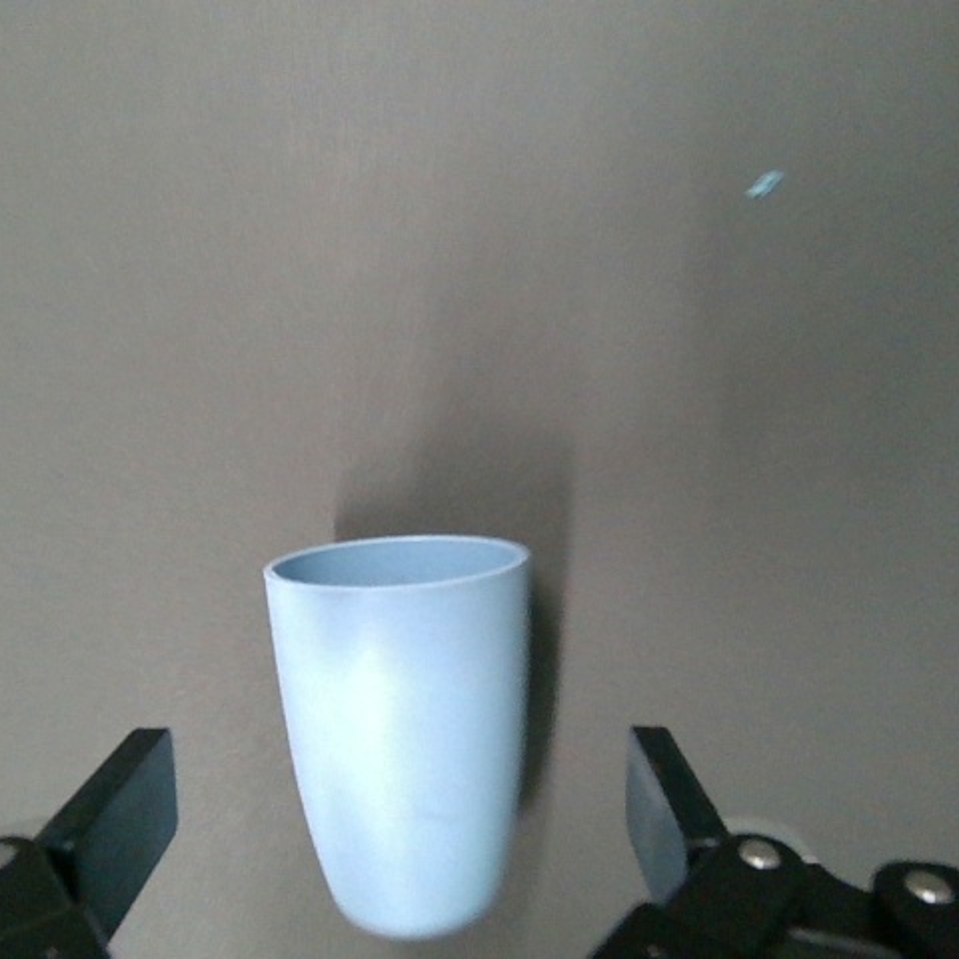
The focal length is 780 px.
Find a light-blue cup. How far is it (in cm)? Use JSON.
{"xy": [398, 630], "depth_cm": 20.4}
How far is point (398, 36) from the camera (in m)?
0.275
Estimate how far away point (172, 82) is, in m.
0.281
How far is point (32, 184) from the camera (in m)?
0.285
